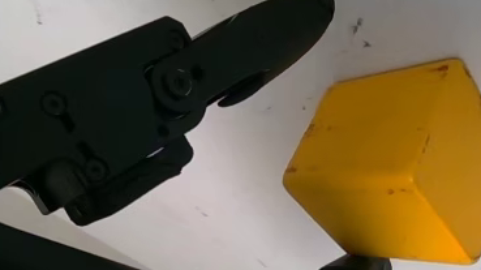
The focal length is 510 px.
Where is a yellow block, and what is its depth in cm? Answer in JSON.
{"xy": [398, 165], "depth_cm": 14.1}
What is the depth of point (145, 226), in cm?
48.1
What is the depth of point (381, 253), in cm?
17.2
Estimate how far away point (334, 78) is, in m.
0.19
